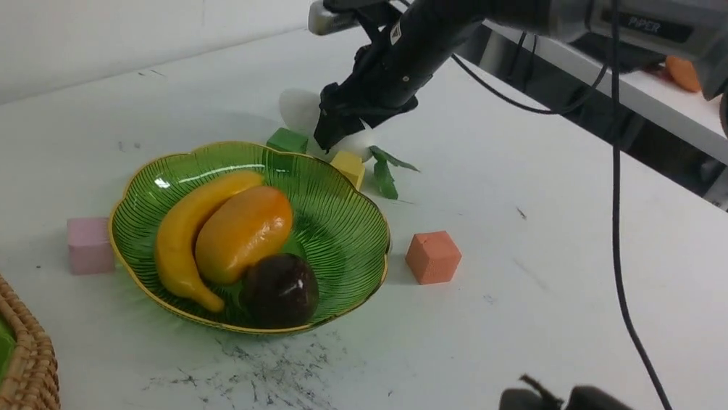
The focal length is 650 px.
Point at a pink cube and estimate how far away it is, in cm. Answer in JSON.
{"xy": [88, 229], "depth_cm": 55.0}
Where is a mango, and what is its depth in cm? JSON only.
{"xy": [245, 231], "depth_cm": 54.5}
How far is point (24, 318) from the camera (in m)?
0.37
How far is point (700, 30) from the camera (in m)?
0.44
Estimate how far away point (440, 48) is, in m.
0.56
